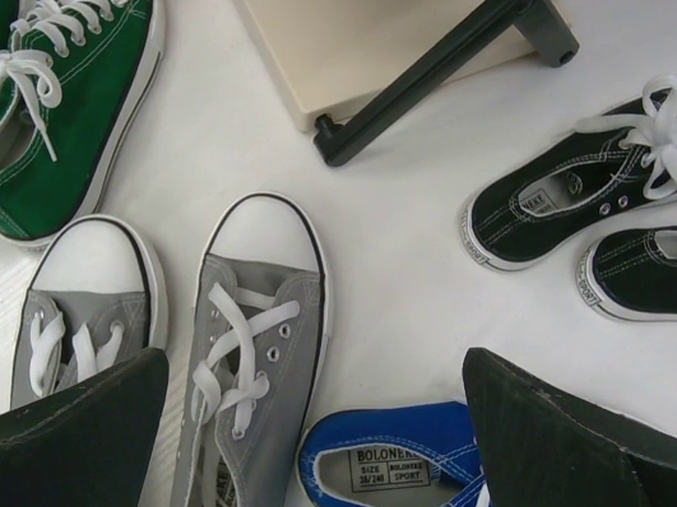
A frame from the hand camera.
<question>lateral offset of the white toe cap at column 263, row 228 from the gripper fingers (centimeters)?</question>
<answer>3.5 centimeters to the left</answer>
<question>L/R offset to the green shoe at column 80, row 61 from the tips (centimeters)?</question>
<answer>15.7 centimeters to the left</answer>
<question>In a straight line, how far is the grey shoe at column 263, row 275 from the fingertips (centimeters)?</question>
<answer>16.1 centimeters</answer>
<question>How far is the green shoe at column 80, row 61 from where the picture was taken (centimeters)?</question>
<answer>32.6 centimeters</answer>
